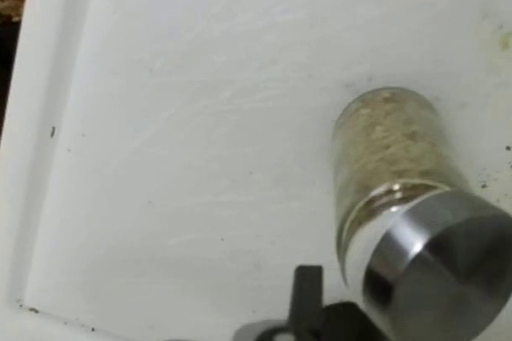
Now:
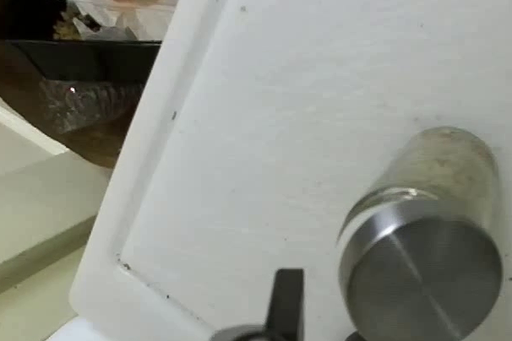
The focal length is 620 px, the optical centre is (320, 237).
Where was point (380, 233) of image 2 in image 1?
[413, 247]
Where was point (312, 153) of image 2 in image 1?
[235, 142]
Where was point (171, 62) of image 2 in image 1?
[35, 69]
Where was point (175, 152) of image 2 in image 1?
[65, 173]
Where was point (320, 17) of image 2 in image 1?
out of view
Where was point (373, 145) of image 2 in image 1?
[303, 121]
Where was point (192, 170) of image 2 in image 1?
[92, 190]
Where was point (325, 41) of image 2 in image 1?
[228, 16]
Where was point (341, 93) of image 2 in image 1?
[257, 71]
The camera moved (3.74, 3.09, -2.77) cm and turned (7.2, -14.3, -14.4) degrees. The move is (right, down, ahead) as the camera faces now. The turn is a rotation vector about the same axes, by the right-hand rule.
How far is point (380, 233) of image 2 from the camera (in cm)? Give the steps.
Match in image 1: (413, 247)
Lens distortion: small
Without the rotation = (413, 247) rotated by (-7.2, 14.3, 14.4) degrees = (565, 374)
Parallax in x = 565 - 380 = 185 px
Pixels from centre = 565 - 320 = 245 px
Depth = (focal length · move right - pixels from centre · move ahead) / parallax = (620 · 3.74 - 245 · (-2.77)) / 185 = (2318.8 - (-678.65)) / 185 = 2997.45 / 185 = 16.2 cm
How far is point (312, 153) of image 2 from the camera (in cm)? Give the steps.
Match in image 1: (235, 142)
Lens distortion: small
Without the rotation = (235, 142) rotated by (-7.2, 14.3, 14.4) degrees = (406, 222)
Parallax in x = 406 - 312 = 94 px
Pixels from centre = 406 - 320 = 86 px
Depth = (focal length · move right - pixels from centre · move ahead) / parallax = (620 · 3.74 - 86 · (-2.77)) / 94 = (2318.8 - (-238.22)) / 94 = 2557.02 / 94 = 27.2 cm
